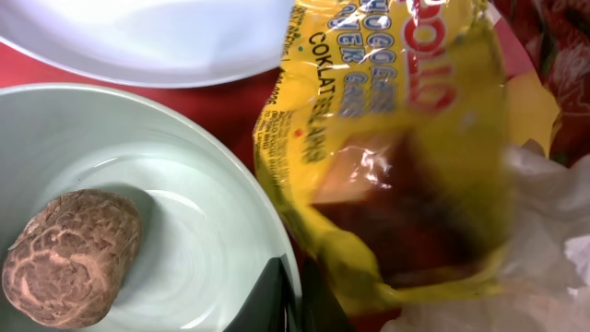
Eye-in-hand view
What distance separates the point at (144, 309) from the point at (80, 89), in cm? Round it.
Somewhere around 8 cm.
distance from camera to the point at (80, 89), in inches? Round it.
It's roughly 3 in from the lens.
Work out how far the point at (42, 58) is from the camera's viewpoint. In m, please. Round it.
0.10 m from the camera.
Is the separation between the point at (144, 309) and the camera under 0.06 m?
no
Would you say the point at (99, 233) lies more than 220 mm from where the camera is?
no
